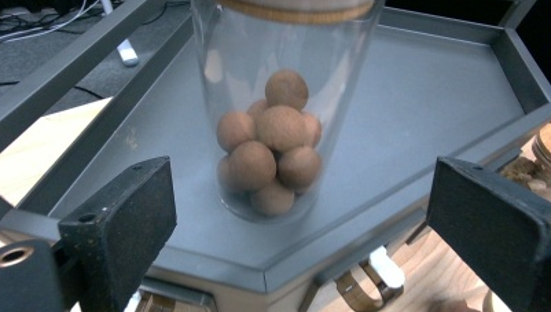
Input: The spot at pixel [13, 22] from the spot at pixel [154, 221], distance (centimeters)? Use a full sentence.
Output: As the crow flies, the spot at pixel [13, 22] to the spot at pixel [154, 221] is 199.0 cm.
Input: What is the distance between the camera and the spot at pixel [154, 221] (centimeters)? Use a full sentence.
Output: From the look of it, the spot at pixel [154, 221] is 8.5 cm from the camera.
Input: What's the distance to the spot at pixel [422, 274] from the camera position (centimeters)? Use a full sentence.
Output: The spot at pixel [422, 274] has a depth from the camera of 28.8 cm.
Input: Depth to the spot at pixel [36, 21], please. Use centimeters. Use a full sentence.
Output: The spot at pixel [36, 21] lies at roughly 150.1 cm from the camera.
Input: Check which of the spot at pixel [13, 22] and the spot at pixel [83, 281] is farther from the camera. Use a full sentence.
Output: Of the spot at pixel [13, 22] and the spot at pixel [83, 281], the one with the larger depth is the spot at pixel [13, 22].
